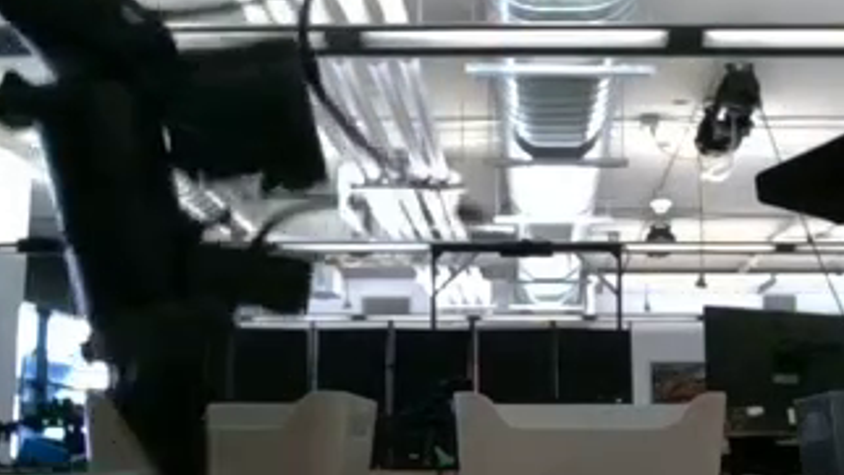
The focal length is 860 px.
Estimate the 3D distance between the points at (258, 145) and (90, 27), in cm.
8.6
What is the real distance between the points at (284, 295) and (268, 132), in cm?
7.9
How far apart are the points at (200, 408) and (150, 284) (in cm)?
6.3
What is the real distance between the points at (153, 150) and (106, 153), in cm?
2.2
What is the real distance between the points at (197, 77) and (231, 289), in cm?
10.1
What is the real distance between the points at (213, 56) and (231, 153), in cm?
5.4
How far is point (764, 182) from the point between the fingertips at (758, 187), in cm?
0.6
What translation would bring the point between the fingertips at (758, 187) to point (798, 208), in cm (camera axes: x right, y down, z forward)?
1.7, 1.0, -0.3
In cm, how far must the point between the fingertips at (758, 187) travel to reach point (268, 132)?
23.2
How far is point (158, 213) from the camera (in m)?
0.41
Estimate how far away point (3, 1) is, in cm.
39.3
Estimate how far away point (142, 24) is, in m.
0.39
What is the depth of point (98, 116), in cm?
39.4
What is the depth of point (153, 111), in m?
0.42
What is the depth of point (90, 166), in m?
0.39
